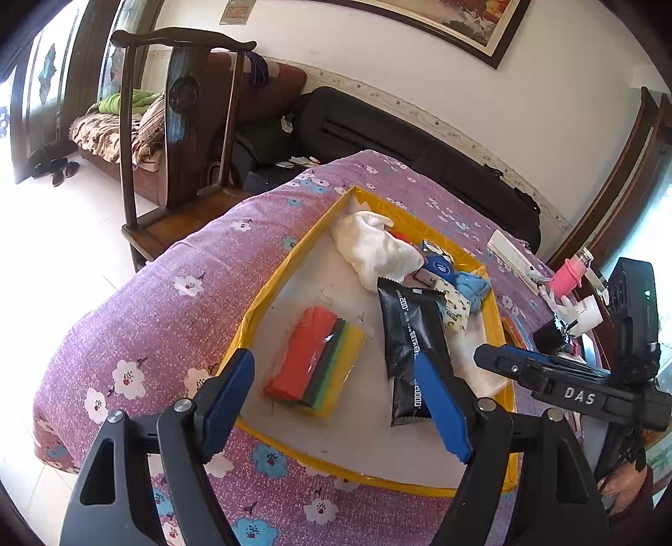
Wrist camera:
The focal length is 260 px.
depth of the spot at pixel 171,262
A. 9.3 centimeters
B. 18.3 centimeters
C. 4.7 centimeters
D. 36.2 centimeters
B
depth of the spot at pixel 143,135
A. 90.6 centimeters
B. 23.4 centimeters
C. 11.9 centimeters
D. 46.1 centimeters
A
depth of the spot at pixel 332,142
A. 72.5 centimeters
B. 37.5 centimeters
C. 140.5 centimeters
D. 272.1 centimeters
C
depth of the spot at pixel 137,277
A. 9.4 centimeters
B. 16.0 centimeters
B
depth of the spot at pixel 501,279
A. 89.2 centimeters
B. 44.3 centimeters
B
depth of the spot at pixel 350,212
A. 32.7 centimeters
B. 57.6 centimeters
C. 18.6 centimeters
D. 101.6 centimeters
A
